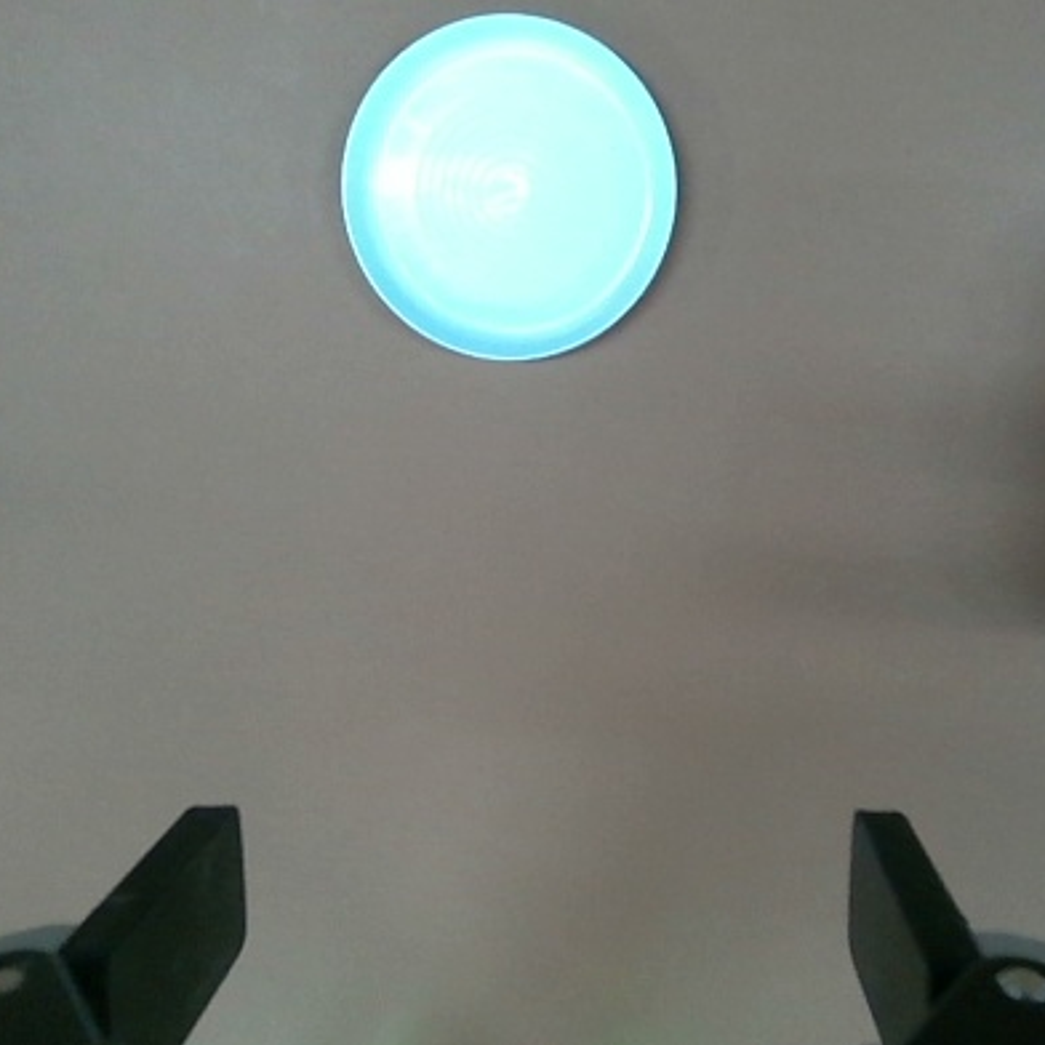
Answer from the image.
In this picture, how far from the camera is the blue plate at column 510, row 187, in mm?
Approximately 577 mm.
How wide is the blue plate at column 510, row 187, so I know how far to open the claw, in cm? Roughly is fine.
Around 19 cm across.
